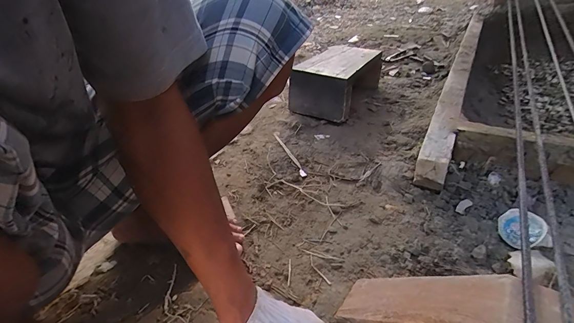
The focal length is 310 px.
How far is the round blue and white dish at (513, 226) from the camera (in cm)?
58.6
